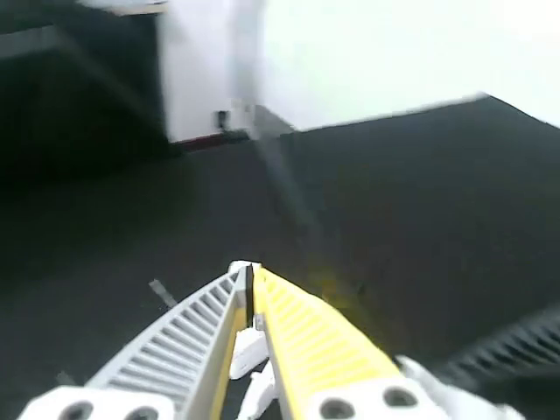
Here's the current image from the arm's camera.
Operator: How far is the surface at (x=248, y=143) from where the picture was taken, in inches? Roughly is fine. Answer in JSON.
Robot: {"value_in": 21}
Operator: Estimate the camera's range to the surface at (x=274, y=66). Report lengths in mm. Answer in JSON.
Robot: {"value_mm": 1626}
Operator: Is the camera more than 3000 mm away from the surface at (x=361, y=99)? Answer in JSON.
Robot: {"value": false}
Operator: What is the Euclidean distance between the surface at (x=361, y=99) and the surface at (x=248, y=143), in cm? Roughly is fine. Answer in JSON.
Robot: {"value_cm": 69}
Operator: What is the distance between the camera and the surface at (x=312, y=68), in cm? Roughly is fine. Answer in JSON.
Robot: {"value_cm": 134}
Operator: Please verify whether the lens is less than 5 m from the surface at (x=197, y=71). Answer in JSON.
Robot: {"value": true}
